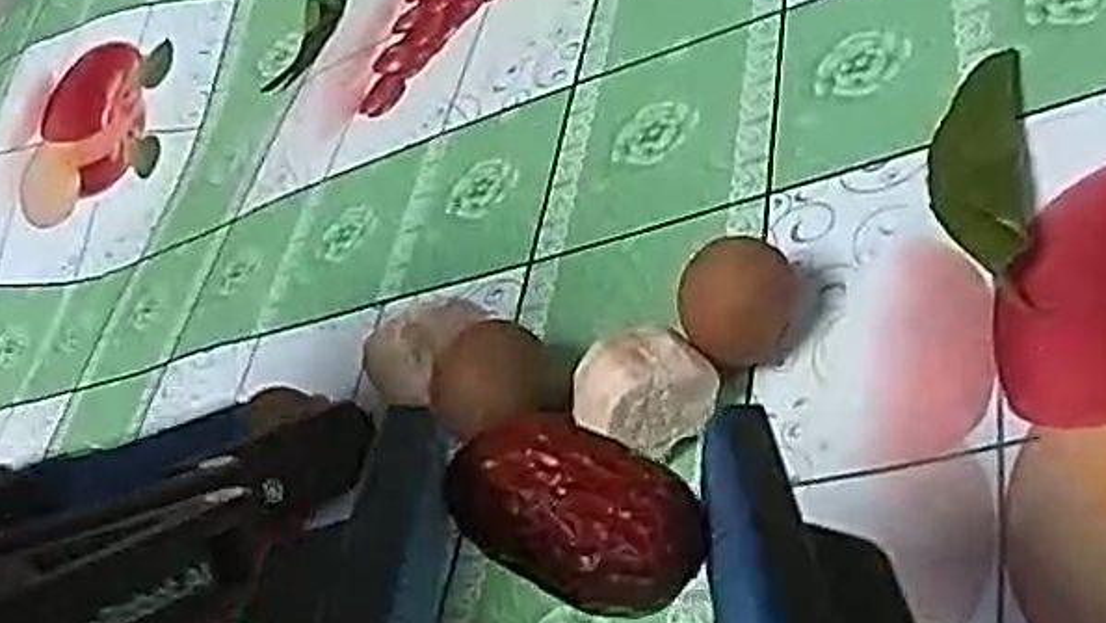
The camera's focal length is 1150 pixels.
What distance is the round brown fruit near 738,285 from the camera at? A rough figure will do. 19 centimetres
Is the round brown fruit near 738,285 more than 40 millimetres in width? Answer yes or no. no
